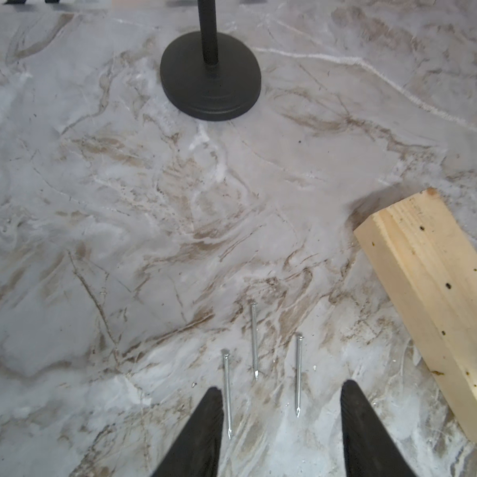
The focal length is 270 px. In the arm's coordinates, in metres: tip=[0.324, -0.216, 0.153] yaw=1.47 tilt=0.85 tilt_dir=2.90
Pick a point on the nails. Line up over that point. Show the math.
Nails: at (254, 338)
Going straight down, the gripper lands at: (247, 376)
Offset right in the image ≈ 0.005 m
Offset up in the image ≈ 0.028 m
Image right, in the arm's axes = (cos(yaw), sin(yaw)) = (cos(1.47), sin(1.47)) = (0.101, 0.995)
Image up, in the arm's axes = (-sin(yaw), cos(yaw)) = (-0.995, 0.101)
Move = offset right · image right + offset up · image up = 0.005 · (0.101, 0.995) + 0.028 · (-0.995, 0.101) = (-0.027, 0.008) m
Goal = tip + move = (0.324, -0.216) + (-0.027, 0.008) = (0.297, -0.208) m
Distance to move = √((-0.027)² + 0.008²) = 0.028 m
Lined up before moving (within 0.02 m)? 0.028 ≥ 0.02, so no
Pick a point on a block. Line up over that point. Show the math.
Block: at (452, 313)
Going straight down, the gripper lands at: (247, 376)
Offset right in the image ≈ 0.167 m
Offset up in the image ≈ 0.045 m
Image right, in the arm's axes = (cos(yaw), sin(yaw)) = (cos(1.47), sin(1.47)) = (0.101, 0.995)
Image up, in the arm's axes = (-sin(yaw), cos(yaw)) = (-0.995, 0.101)
Move = offset right · image right + offset up · image up = 0.167 · (0.101, 0.995) + 0.045 · (-0.995, 0.101) = (-0.028, 0.171) m
Goal = tip + move = (0.324, -0.216) + (-0.028, 0.171) = (0.296, -0.045) m
Distance to move = √((-0.028)² + 0.171²) = 0.173 m
Lined up before moving (within 0.02 m)? 0.173 ≥ 0.02, so no
